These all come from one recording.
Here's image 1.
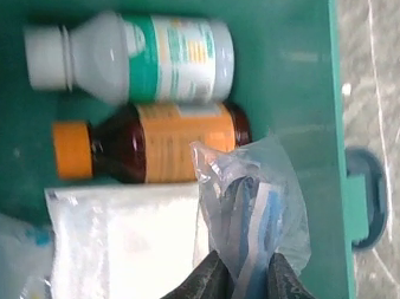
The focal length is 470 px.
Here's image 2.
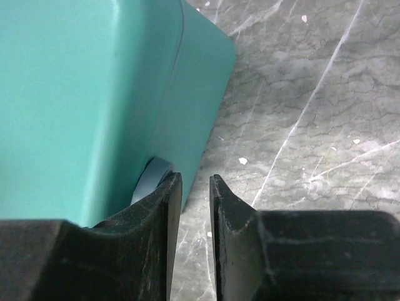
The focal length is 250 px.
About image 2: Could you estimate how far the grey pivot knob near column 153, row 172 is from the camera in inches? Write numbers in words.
five inches

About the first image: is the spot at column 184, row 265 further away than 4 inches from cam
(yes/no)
yes

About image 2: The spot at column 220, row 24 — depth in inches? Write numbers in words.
nine inches

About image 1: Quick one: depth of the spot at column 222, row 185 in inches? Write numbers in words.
six inches

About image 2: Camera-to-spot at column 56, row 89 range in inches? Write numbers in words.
four inches

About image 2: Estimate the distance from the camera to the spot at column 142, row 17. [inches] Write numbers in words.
three inches

